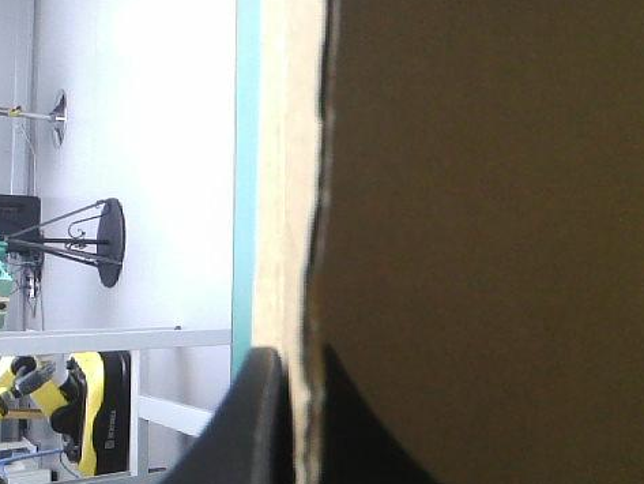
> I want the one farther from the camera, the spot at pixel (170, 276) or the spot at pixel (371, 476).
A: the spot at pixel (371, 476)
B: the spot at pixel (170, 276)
B
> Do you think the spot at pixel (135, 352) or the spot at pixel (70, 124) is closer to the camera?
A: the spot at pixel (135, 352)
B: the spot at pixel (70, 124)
A
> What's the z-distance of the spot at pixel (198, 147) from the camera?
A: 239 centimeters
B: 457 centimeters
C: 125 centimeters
A
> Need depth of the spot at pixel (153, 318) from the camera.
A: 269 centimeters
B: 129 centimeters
A
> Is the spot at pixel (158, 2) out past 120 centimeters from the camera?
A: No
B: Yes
B
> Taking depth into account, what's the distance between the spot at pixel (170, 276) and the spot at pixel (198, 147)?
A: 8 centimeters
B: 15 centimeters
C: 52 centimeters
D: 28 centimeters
C
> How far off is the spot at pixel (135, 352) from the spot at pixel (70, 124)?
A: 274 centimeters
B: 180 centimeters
B
